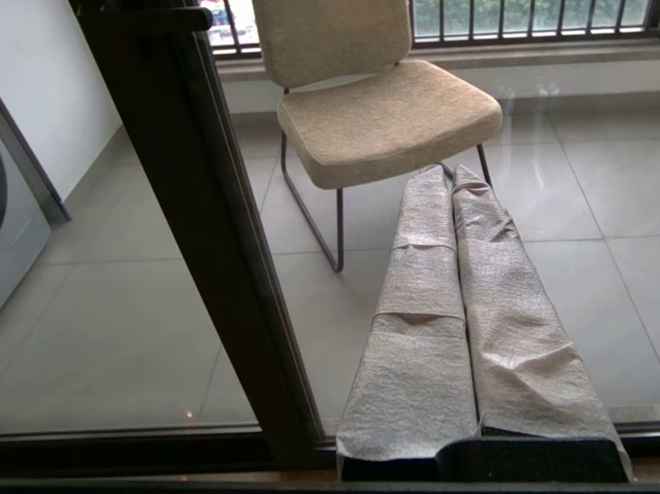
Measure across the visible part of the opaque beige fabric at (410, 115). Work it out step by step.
Real span ≈ 61.8 cm
Edges: (293, 147), (488, 95)
Span in pixels = sqrt((488 - 293)^2 + (147 - 95)^2) = 202 px
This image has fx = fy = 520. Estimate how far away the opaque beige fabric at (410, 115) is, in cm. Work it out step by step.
Depth = focal length * real span / span in pixels = 520 * 61.8 / 202 = 159.1 cm
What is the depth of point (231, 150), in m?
0.623
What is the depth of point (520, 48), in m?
2.180
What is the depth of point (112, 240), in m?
1.801
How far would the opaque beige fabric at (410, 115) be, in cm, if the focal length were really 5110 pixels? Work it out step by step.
Depth = focal length * real span / span in pixels = 5110 * 61.8 / 202 = 1563.4 cm
